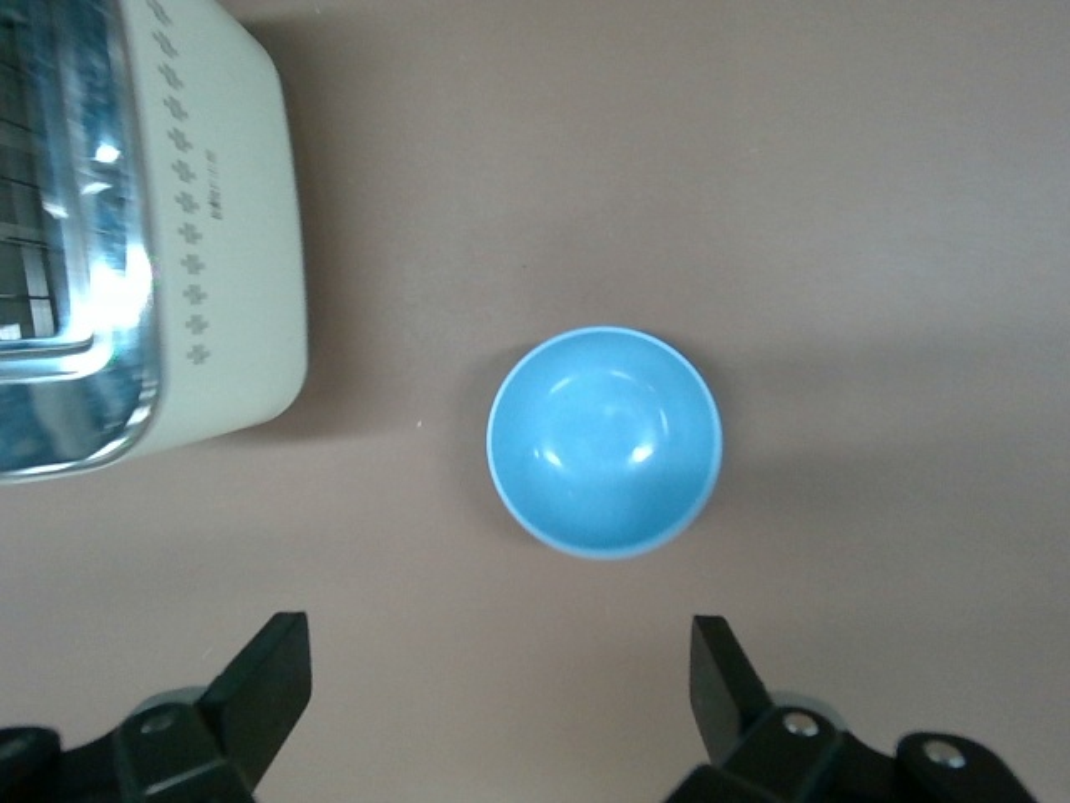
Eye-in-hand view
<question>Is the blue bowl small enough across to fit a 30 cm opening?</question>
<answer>yes</answer>
